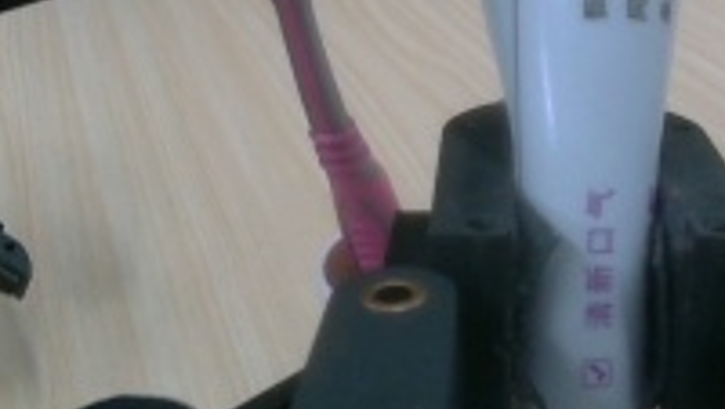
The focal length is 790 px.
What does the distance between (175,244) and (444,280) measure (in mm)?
255

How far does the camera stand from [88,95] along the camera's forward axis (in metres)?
0.405

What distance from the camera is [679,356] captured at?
0.074m

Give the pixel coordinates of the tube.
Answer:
[578, 45]

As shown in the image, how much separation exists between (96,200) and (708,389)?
11.96 inches

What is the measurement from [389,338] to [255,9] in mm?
393

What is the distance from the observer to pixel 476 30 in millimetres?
380

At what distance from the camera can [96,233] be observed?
32.9 cm

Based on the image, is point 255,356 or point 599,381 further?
point 255,356

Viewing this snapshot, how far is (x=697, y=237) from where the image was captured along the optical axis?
7.0 centimetres

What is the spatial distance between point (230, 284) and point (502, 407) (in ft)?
0.738

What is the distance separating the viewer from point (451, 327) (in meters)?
0.067

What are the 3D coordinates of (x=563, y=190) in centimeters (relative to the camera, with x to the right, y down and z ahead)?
(2.0, -0.1, 7.6)

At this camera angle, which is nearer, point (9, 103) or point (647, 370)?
point (647, 370)

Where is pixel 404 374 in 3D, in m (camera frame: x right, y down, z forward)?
(0.003, 0.013, 0.062)

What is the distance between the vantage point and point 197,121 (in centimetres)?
37.0

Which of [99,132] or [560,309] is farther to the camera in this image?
[99,132]

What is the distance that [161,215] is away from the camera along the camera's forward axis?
0.329 metres
